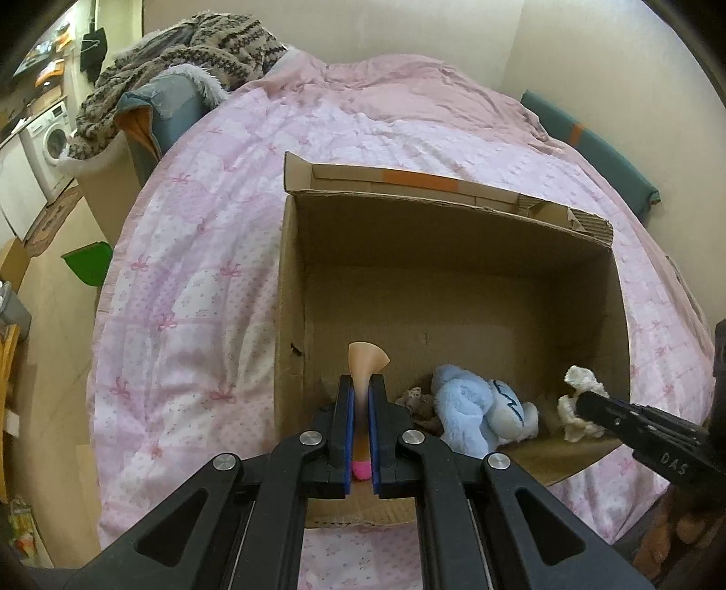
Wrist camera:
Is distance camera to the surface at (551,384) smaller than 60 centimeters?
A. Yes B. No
A.
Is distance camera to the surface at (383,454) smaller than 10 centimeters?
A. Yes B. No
A.
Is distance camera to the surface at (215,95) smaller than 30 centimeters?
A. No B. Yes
A.
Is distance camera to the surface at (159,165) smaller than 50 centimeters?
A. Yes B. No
A.
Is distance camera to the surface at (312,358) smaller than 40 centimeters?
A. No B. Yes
B.
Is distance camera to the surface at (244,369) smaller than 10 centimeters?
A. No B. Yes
A.
